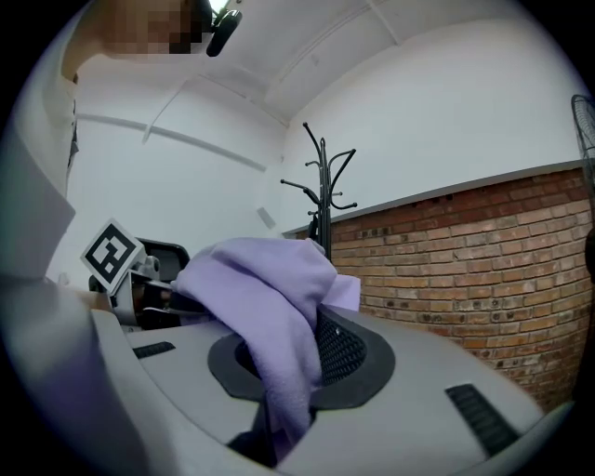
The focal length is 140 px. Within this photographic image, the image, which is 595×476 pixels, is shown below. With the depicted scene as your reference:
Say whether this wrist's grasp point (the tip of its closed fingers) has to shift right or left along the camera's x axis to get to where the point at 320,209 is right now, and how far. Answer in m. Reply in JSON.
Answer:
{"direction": "right", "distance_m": 0.086}

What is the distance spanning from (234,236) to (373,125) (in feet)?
4.461

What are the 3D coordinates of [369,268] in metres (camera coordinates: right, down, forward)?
(0.409, 0.190, 0.777)

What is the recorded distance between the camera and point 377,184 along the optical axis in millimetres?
666

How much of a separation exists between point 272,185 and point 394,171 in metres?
1.126

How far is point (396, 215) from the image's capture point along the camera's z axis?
698 mm

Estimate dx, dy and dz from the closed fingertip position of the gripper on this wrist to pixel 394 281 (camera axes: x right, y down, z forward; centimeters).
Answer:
(50.7, 18.6, 54.2)

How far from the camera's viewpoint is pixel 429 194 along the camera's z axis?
49.9 centimetres

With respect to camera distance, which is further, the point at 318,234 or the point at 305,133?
the point at 305,133

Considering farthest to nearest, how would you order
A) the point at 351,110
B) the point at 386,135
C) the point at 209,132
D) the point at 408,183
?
the point at 209,132, the point at 351,110, the point at 386,135, the point at 408,183

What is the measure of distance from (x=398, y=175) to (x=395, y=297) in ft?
2.059

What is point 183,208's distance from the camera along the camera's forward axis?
91.7 cm

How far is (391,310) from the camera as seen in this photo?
0.619 metres

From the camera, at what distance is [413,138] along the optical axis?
1.693 ft

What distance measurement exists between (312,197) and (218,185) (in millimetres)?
1051

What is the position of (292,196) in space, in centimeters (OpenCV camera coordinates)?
(-7.7, -36.9, 127.1)

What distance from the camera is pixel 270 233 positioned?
138.6 cm

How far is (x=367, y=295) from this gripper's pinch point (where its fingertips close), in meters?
0.813

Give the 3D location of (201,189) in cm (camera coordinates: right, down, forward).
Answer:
(-84.6, -40.2, 101.8)

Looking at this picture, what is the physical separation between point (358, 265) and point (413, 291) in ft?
1.149

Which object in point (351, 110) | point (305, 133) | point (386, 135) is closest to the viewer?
point (386, 135)

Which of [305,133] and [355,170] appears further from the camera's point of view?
[305,133]

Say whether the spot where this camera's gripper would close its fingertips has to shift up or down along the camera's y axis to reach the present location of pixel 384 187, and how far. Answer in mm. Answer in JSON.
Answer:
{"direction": "up", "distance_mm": 304}

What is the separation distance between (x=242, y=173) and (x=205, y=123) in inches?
26.77

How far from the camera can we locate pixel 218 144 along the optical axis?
1.108 metres

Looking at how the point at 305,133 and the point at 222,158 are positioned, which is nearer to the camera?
the point at 222,158

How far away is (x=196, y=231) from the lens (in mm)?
971
